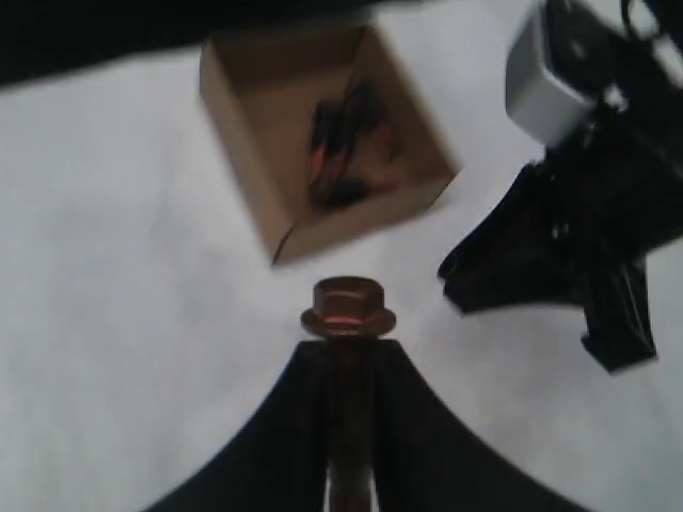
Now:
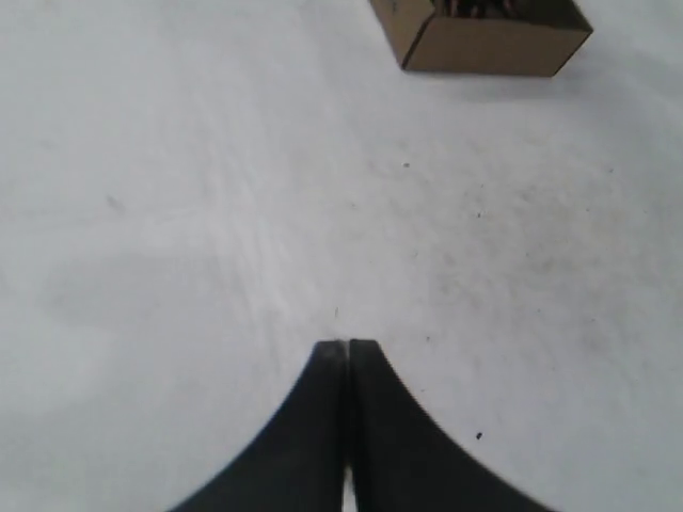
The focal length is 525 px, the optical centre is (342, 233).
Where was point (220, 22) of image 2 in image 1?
[91, 330]
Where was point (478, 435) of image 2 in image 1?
out of view
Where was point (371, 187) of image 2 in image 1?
hidden
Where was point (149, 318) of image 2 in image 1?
out of view
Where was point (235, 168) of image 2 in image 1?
out of view
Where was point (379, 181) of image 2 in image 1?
hidden
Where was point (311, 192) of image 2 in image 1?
out of view
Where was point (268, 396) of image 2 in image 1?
out of view
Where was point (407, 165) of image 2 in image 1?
hidden
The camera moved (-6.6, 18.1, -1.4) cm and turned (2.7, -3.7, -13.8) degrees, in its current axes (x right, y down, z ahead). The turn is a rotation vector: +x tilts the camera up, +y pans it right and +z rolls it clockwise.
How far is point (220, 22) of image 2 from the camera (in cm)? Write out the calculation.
Same point in image 1: (91, 330)
Lens distortion: small
With the camera's turn undone = (91, 330) rotated by (-2.7, 3.7, 13.8) degrees = (111, 295)
Parallax in y = 295 − 22 = 273 px
Pixels from centre = 295 − 233 = 62 px
Depth = (focal length × move down − pixels from centre × move ahead) / parallax = (525 × 18.1 − 62 × (-1.4)) / 273 = (9502.5 − (-86.8)) / 273 = 9589.3 / 273 = 35.1 cm
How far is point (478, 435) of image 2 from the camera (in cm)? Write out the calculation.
Same point in image 1: out of view, so can't triangulate
Depth by eye ≈ 25.4 cm
